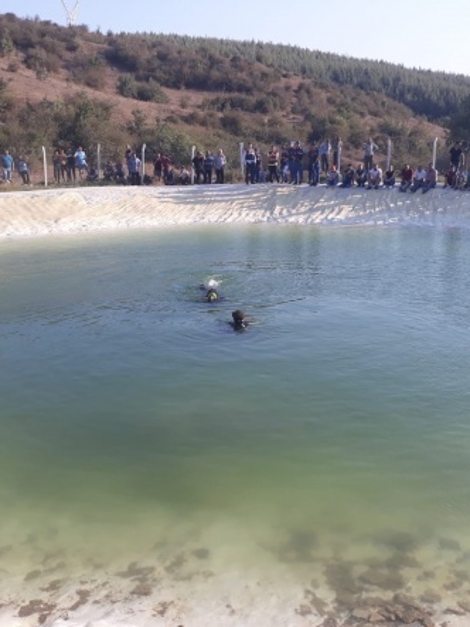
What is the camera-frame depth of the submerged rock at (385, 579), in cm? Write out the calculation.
Opposite edges: (358, 578), (405, 581)
True span parallel to the image plane ≈ 35.3 cm
Apparent span = √((405 - 358)² + (581 - 578)²) = 47 px
Focal length ≈ 670 px
Depth = focal length · true span / apparent span = 670 · 35.3 / 47 = 503.2 cm
